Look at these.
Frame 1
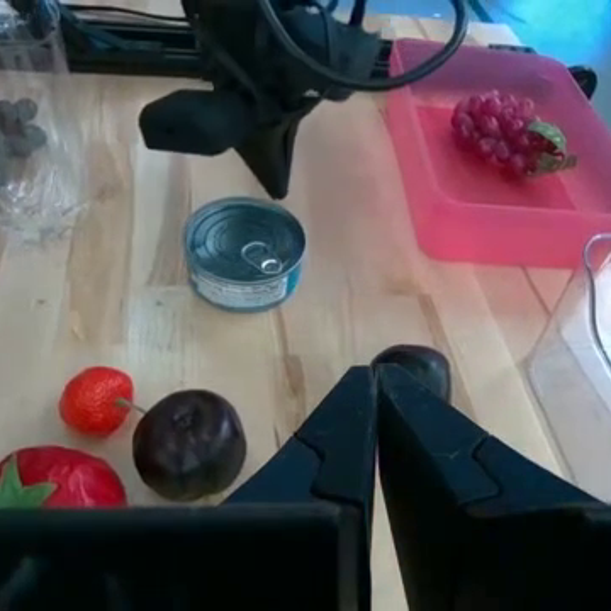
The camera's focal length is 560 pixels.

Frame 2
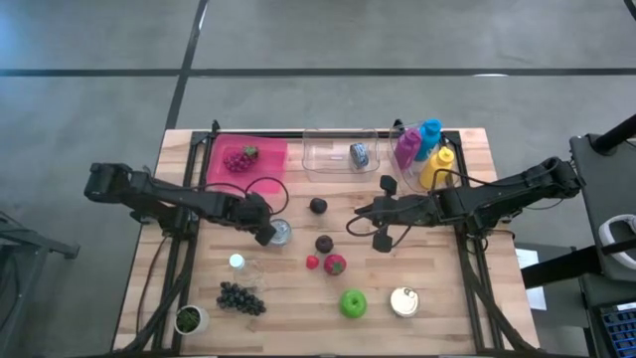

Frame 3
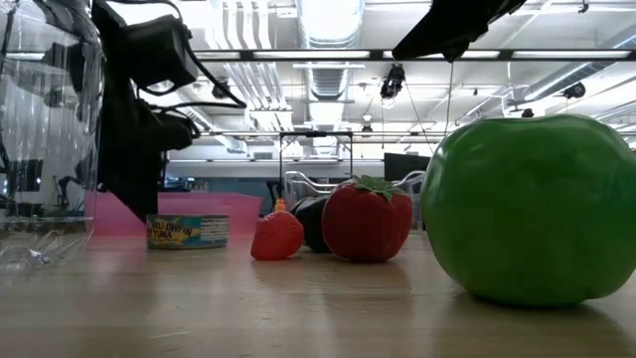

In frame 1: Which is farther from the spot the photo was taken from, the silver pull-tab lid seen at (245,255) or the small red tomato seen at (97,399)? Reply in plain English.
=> The silver pull-tab lid lies farther out.
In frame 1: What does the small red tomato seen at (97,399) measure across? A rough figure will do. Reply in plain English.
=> The small red tomato seen at (97,399): about 4 cm.
